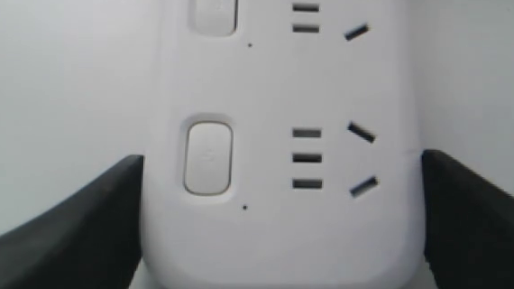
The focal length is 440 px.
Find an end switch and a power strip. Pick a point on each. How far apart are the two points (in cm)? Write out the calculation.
End switch: pixel (209, 155), depth ≈ 10.1 cm
Power strip: pixel (280, 231), depth ≈ 9.7 cm
Offset in the image plane ≈ 2.3 cm
Depth offset = 10.1 - 9.7 = 0.4 cm
Total distance = sqrt(offset in the image plane^2 + depth offset^2) = sqrt(2.3^2 + 0.4^2) = 2.3 cm
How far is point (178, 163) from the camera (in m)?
0.100
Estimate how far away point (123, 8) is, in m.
0.145
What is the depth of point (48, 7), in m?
0.142
